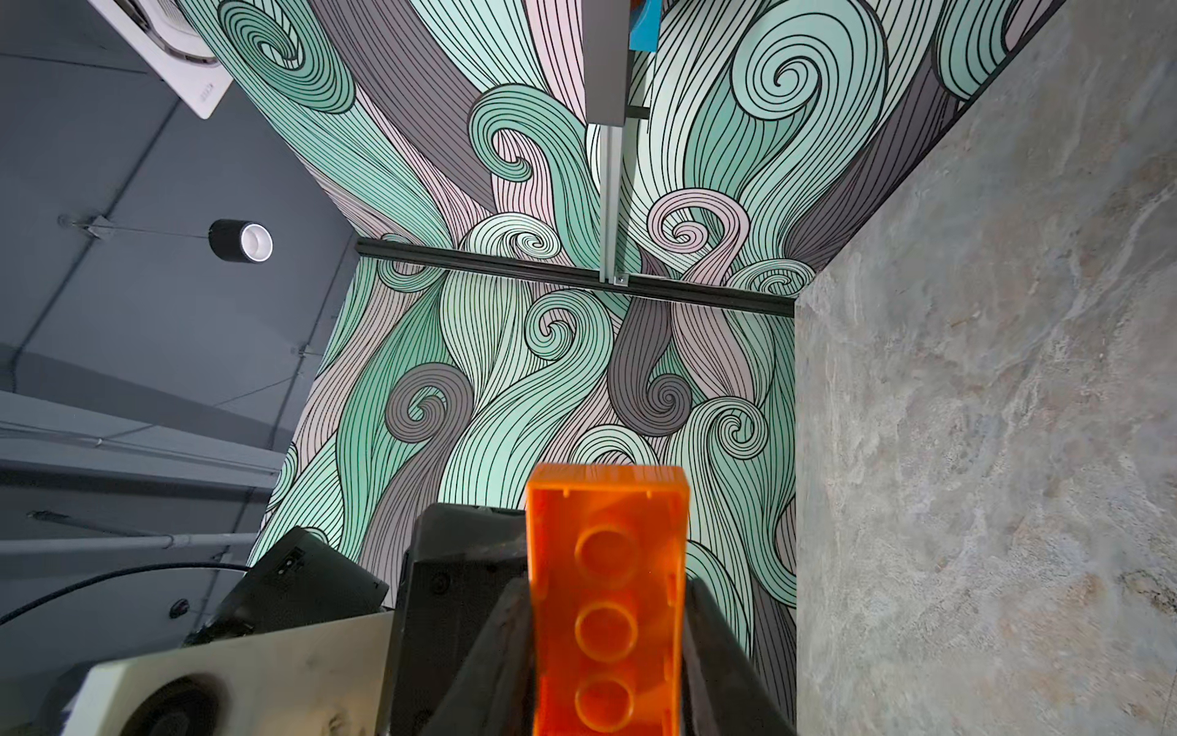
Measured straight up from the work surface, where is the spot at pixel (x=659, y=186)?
285 mm
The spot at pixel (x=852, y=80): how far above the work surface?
92 mm
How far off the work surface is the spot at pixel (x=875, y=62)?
79 mm
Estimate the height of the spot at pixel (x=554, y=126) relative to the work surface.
436 mm
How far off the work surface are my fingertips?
307 mm
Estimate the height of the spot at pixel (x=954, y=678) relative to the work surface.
0 mm
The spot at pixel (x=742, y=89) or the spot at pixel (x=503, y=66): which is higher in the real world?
the spot at pixel (x=503, y=66)
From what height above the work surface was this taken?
306 mm
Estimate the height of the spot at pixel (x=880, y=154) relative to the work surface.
18 mm
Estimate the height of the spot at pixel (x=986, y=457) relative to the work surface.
0 mm
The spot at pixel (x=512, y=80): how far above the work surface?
479 mm
